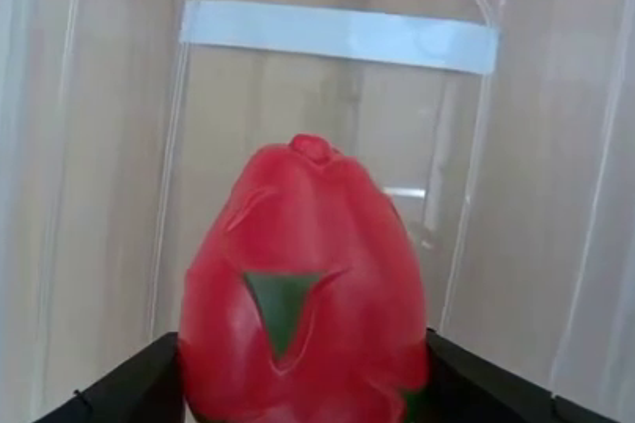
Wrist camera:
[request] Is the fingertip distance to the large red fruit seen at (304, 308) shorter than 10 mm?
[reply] no
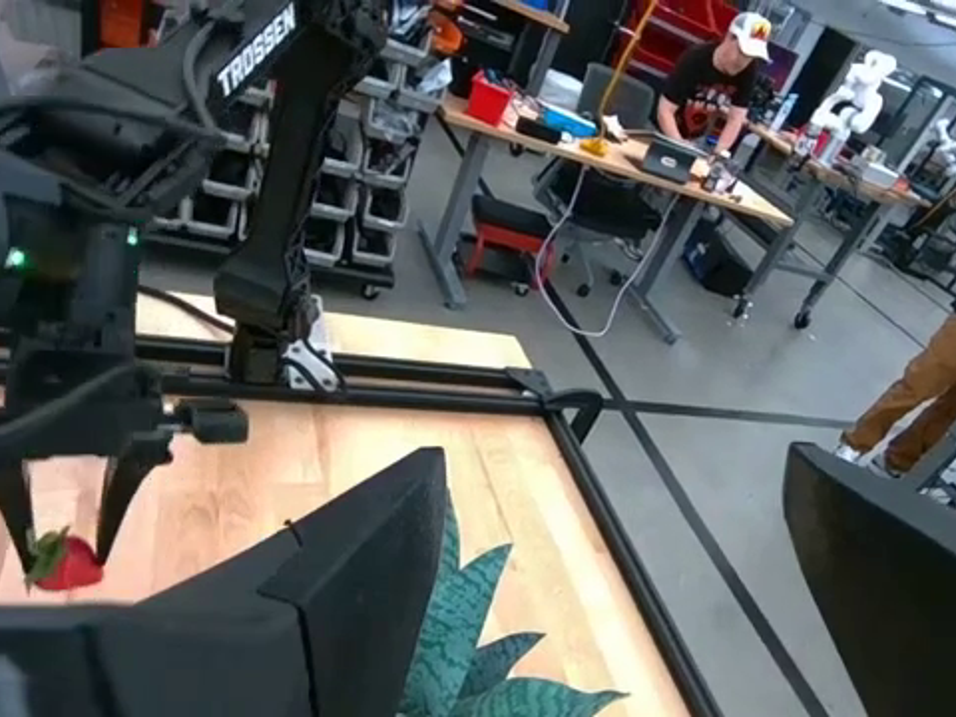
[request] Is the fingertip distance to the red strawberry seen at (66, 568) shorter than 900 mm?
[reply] yes
